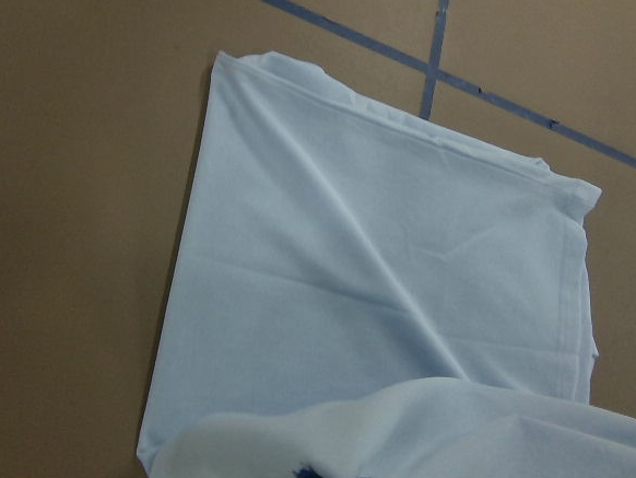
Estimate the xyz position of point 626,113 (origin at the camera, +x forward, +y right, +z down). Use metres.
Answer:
(0.505, 0.306, -0.125)

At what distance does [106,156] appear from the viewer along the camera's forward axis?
1.063 ft

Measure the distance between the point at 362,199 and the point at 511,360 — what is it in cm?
17.7

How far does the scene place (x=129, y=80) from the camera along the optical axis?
0.34m

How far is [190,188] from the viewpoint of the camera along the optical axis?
339 mm

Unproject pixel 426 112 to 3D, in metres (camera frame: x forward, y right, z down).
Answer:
(0.418, 0.089, -0.104)

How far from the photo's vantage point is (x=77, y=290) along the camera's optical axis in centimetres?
30.6

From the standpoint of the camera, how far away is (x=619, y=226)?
1.561ft

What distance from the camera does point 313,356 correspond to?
0.35 m

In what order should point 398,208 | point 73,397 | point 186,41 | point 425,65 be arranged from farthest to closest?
point 425,65
point 398,208
point 186,41
point 73,397

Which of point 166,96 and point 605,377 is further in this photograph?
point 605,377

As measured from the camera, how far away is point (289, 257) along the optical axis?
0.35 m

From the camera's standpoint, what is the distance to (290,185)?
0.36 meters

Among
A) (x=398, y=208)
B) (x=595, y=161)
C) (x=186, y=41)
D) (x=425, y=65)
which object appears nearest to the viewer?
(x=186, y=41)

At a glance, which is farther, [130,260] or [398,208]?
[398,208]

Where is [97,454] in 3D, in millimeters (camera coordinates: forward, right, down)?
(296, -129, 126)

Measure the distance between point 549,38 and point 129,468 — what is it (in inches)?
19.70

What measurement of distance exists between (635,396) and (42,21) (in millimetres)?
550

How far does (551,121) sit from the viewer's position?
0.47 meters

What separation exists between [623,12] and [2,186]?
594 millimetres

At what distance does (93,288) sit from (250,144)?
5.52 inches

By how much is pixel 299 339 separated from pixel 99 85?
0.21 meters
